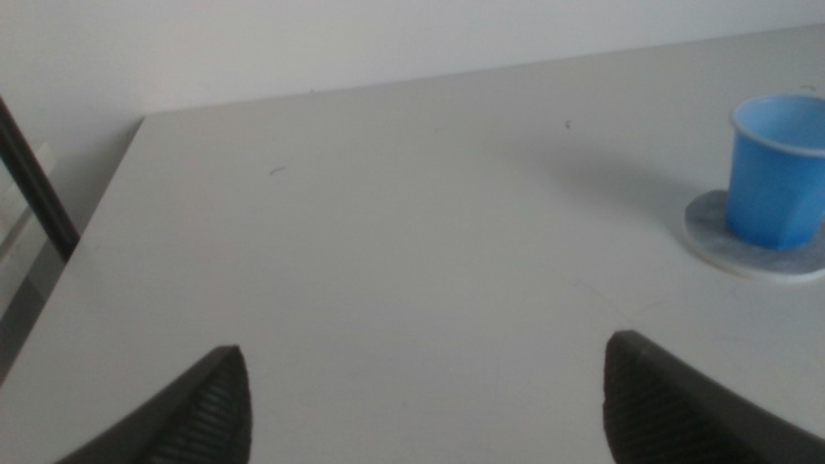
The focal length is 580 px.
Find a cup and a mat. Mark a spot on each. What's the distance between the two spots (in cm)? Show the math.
Cup: at (777, 170), depth ≈ 33.1 cm
Mat: at (737, 253), depth ≈ 36.4 cm
Gap in the image plane ≈ 4.8 cm
Depth gap = 36.4 - 33.1 = 3.3 cm
Straight-line distance = √(gap in the image plane² + depth gap²) = √(4.8² + 3.3²) = 5.8 cm
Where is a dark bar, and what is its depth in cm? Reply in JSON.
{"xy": [31, 181], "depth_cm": 43.6}
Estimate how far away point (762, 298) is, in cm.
34.4
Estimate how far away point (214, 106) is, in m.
0.641
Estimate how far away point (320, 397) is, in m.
0.312
